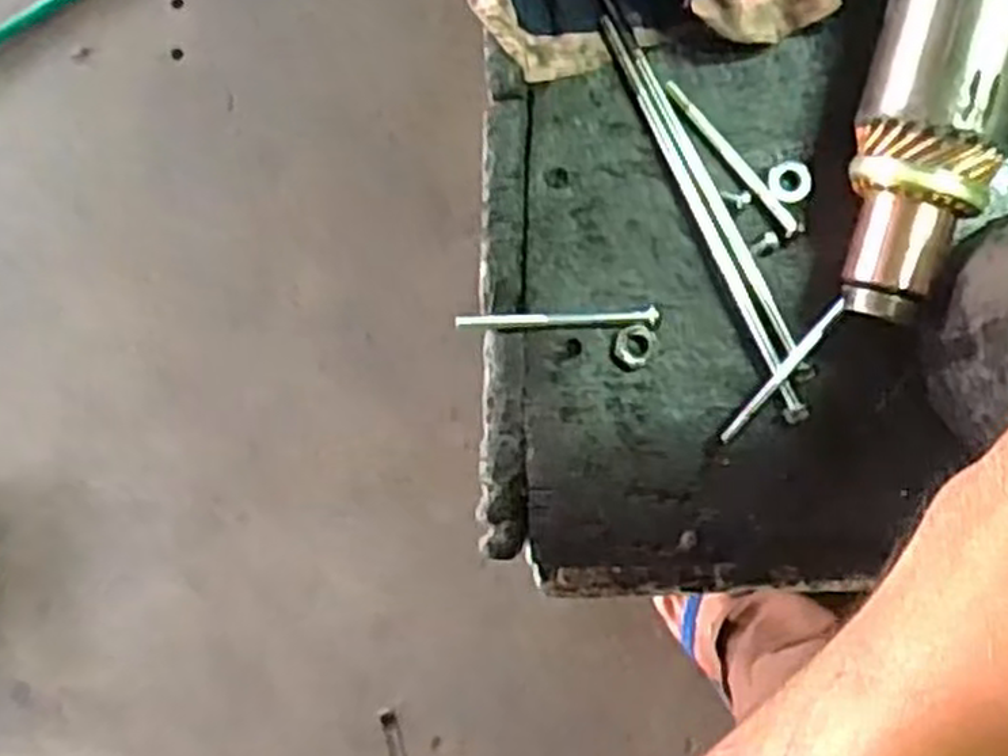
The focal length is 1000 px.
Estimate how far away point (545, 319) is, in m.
0.401
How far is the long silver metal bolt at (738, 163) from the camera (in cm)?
41.1
